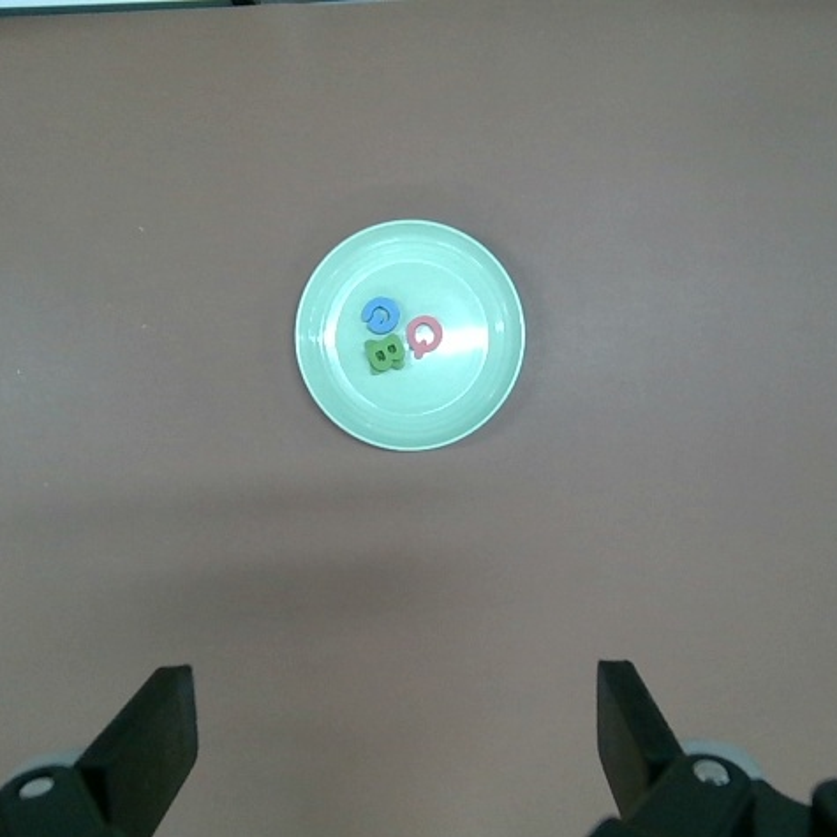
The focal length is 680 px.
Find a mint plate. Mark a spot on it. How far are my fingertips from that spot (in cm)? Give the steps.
Where the fingertips would meet: pixel (396, 674), depth ~ 16.4 cm
Mint plate: pixel (455, 388), depth ~ 60.5 cm
Ahead = object depth - fingertip depth = 60.5 - 16.4 = 44.1 cm
Right of the fingertips ~ 2.3 cm
Down from the fingertips ~ -9.3 cm
Distance = sqrt(ahead**2 + right**2 + down**2) = sqrt(44.1**2 + 2.3**2 + (-9.3)**2) = 45.1 cm
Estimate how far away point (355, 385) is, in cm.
60.6
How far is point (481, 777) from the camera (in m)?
0.624
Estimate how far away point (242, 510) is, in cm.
61.9
